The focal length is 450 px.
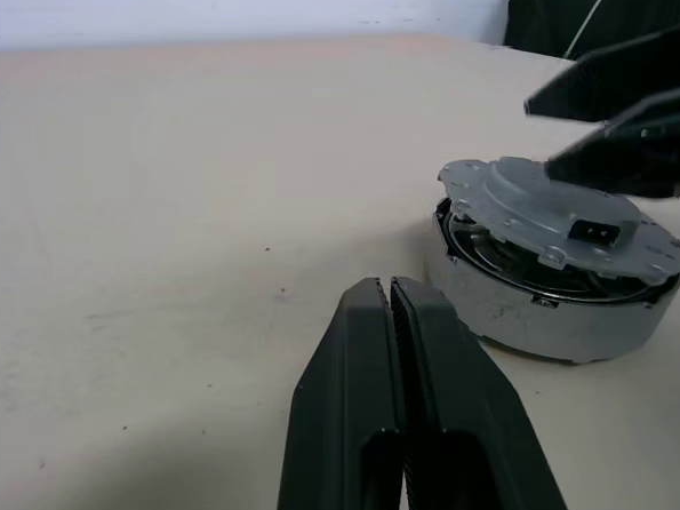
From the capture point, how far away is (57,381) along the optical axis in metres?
0.147

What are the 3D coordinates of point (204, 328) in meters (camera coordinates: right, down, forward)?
(-0.052, 0.028, 0.171)

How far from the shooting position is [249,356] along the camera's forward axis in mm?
160

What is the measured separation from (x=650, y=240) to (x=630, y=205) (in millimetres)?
15

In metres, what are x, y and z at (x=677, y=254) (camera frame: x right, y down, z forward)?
(0.121, 0.000, 0.158)

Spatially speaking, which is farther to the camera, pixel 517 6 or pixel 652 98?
pixel 517 6

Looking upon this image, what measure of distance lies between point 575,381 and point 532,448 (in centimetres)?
11.4

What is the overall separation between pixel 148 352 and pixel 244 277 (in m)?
0.053

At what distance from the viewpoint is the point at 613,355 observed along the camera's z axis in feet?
0.527

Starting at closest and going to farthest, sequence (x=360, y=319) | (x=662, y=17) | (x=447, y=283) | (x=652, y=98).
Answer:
(x=360, y=319) < (x=652, y=98) < (x=447, y=283) < (x=662, y=17)

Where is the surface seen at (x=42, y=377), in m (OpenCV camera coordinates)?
(-0.098, 0.041, 0.148)

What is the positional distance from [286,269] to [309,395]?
0.140 meters

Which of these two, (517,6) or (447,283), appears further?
(517,6)

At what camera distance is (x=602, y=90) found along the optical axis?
0.610 feet

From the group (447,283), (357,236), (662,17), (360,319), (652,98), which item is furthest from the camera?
(662,17)

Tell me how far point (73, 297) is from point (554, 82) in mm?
221

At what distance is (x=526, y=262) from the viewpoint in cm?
16.0

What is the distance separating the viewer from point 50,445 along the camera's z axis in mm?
128

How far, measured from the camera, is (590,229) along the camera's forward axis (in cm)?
15.4

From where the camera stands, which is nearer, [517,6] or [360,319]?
[360,319]

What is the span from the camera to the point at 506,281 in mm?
155

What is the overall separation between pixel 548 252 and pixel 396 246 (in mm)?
86

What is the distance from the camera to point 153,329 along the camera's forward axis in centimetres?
16.9
